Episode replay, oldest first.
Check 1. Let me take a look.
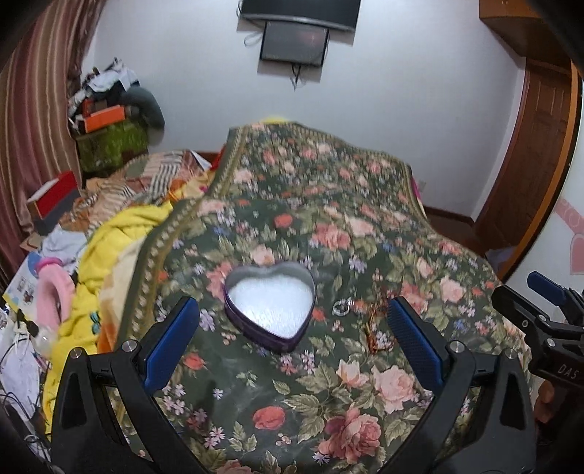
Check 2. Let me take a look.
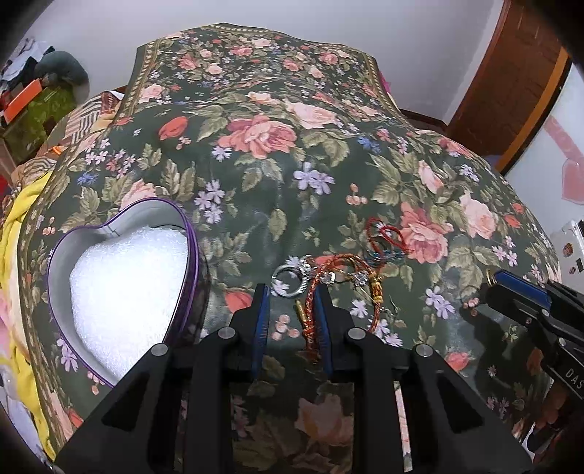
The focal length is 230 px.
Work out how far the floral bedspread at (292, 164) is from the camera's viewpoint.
around 0.151 meters
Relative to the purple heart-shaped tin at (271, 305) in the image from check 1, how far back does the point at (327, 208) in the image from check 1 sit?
around 0.175 meters
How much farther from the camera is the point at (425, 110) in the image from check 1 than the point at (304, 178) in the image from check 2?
1.125 meters
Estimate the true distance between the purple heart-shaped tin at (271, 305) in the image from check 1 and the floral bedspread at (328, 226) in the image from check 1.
around 0.175 meters
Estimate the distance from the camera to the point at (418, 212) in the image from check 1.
around 0.742 meters
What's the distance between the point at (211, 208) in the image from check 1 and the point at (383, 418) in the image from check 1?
around 0.380 meters
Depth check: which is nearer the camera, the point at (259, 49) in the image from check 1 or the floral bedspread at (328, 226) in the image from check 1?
the floral bedspread at (328, 226) in the image from check 1
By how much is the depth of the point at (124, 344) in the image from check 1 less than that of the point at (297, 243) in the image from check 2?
0.084 meters
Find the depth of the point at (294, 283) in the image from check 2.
around 0.135 meters
